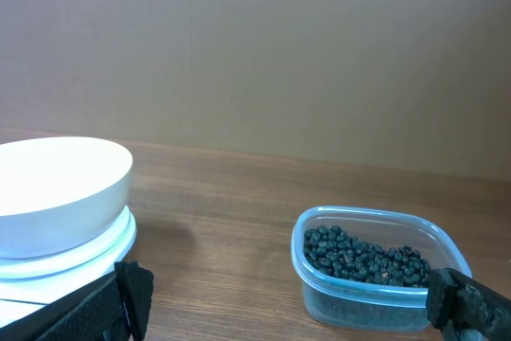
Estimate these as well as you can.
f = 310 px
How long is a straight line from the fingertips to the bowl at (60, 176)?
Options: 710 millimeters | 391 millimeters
391 millimeters
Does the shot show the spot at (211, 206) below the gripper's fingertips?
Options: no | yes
no
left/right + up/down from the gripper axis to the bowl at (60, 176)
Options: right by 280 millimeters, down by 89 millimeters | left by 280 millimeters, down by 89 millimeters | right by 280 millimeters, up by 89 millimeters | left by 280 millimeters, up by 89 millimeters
left by 280 millimeters, down by 89 millimeters
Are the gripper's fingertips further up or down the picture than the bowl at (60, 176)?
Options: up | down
down
